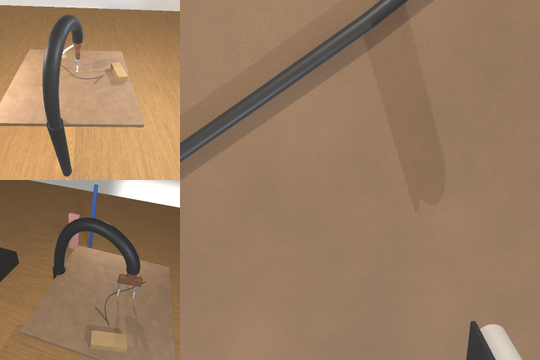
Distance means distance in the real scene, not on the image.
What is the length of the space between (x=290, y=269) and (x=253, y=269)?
1.1cm

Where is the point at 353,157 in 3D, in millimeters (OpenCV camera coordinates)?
(-2, -7, 134)

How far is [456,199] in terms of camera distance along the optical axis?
14.2 cm

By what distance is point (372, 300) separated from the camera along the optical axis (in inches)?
5.89

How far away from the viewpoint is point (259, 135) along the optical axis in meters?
0.129

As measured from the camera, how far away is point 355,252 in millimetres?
144

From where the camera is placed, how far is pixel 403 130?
0.134m

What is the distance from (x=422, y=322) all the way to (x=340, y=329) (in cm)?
2.7

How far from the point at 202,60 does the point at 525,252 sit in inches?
4.40

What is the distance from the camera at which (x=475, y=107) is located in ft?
0.441

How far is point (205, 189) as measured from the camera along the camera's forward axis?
131 millimetres

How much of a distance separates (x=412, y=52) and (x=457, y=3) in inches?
0.65

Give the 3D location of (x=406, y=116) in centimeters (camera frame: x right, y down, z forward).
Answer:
(1.3, -1.8, 13.3)

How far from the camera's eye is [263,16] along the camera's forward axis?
11.9 cm

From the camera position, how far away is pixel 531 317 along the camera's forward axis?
15.9 cm

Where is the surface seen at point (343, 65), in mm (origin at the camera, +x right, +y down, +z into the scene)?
(-4, -31, 126)
